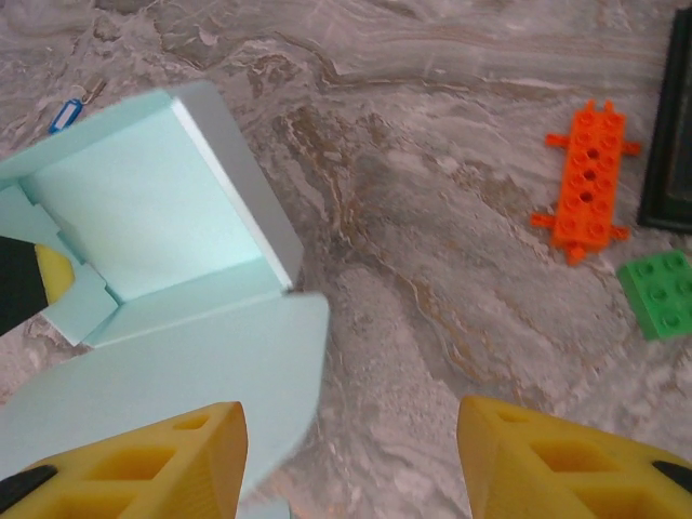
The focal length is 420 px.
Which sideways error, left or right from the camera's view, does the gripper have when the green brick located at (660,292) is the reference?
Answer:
Left.
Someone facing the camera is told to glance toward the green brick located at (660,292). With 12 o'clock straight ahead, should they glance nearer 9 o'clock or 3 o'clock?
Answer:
9 o'clock.
